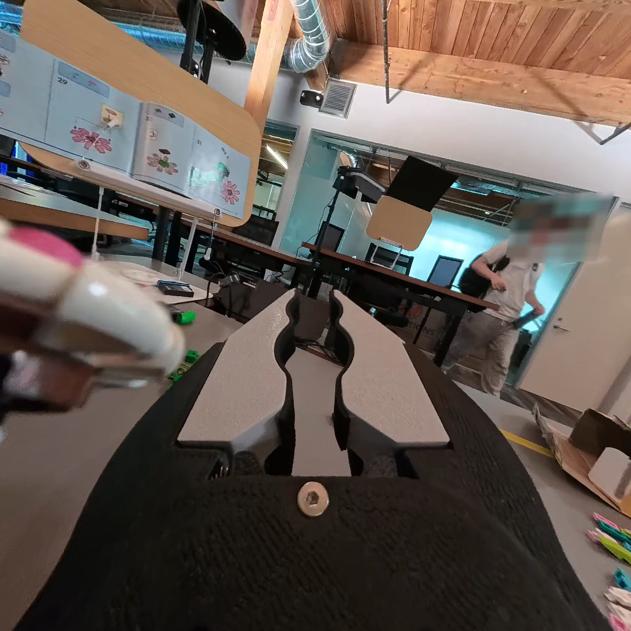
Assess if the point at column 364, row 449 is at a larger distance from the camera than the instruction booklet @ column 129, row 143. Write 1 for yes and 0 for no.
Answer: 0
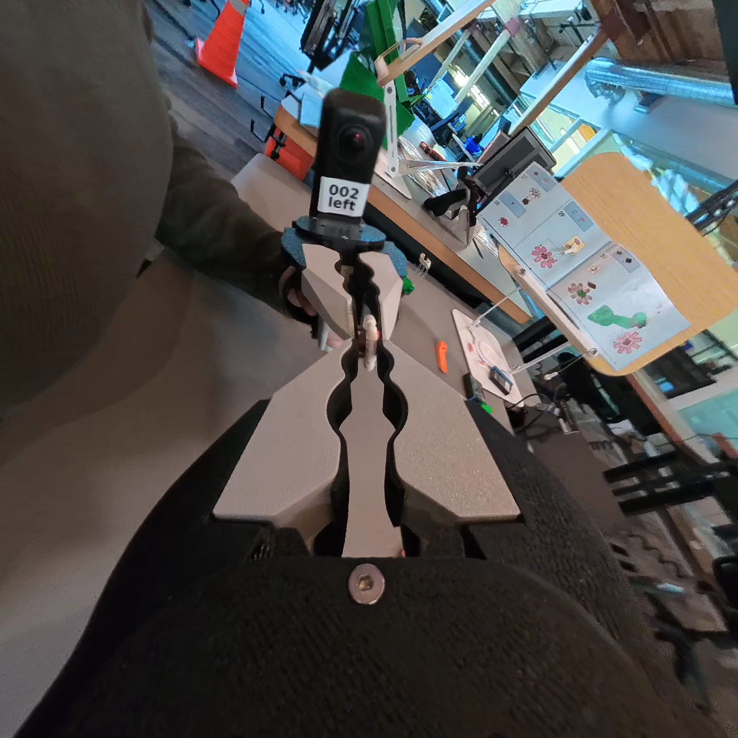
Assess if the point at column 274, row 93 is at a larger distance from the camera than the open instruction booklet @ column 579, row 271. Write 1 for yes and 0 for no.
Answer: 1
